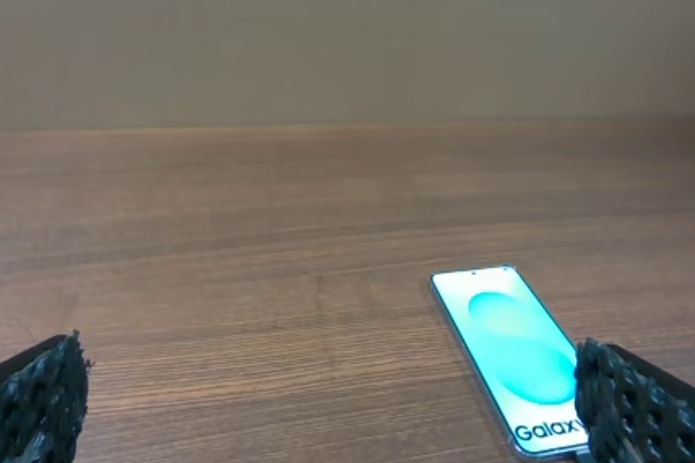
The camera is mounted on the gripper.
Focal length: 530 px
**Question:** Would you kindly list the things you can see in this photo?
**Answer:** I can see a phone with its screen showing, a brown wood-grain surface, a plain greyish background and two dark, textured gripper fingers.

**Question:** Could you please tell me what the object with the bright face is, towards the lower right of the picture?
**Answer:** A Galaxy phone

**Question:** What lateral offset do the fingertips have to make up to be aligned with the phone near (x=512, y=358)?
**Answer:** right: 0.104 meters

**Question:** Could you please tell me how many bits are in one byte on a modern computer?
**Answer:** Eight bits

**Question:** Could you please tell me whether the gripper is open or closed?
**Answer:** The gripper is open.

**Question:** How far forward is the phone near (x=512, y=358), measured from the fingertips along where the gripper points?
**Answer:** approx. 0.169 meters

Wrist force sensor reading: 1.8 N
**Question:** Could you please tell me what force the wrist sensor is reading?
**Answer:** The wrist force sensor is reading 1.8 N.

